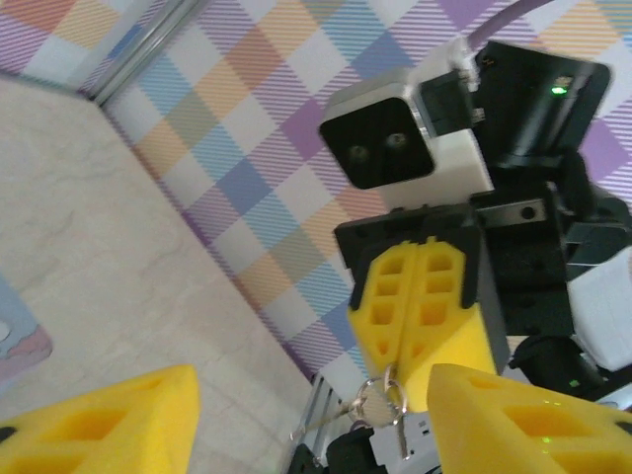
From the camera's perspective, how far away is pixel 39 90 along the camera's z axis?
0.64 metres

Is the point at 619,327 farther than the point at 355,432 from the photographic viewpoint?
No

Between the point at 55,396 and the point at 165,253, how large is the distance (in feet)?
1.01

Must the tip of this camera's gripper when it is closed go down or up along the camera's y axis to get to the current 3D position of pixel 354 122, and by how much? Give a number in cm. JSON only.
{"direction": "up", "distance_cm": 8.2}

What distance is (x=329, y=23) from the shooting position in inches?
27.99

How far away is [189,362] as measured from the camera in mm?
524

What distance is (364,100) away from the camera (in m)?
0.15

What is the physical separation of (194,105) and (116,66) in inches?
6.69

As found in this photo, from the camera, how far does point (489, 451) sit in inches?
2.53

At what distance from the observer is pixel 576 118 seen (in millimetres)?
210

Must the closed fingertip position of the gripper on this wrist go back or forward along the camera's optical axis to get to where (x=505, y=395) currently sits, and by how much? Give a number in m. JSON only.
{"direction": "back", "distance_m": 0.020}

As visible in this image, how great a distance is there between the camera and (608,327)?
0.33 meters

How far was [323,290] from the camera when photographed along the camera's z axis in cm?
78.8

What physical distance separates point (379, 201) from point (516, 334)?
57.6cm

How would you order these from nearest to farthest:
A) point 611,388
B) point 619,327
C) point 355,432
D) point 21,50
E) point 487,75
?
1. point 487,75
2. point 619,327
3. point 611,388
4. point 355,432
5. point 21,50

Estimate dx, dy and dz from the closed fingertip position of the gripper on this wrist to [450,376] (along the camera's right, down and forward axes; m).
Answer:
(0.029, -0.006, -0.012)

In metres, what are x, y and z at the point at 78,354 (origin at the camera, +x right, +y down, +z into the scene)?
(-0.242, 0.121, 0.401)

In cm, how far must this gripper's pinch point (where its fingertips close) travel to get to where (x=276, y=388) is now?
60.1

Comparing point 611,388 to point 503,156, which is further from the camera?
point 611,388

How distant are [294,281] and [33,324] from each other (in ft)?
1.74

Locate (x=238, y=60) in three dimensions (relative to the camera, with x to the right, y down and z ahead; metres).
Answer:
(-0.141, -0.348, 0.755)

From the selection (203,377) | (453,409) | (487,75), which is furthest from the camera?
(203,377)

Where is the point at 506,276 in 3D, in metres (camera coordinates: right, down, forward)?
(0.089, 0.017, 0.175)

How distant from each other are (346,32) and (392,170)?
641 mm

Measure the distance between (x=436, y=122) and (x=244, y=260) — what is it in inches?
27.04

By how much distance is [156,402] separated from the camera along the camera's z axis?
0.235 feet

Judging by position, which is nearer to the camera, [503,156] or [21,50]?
[503,156]
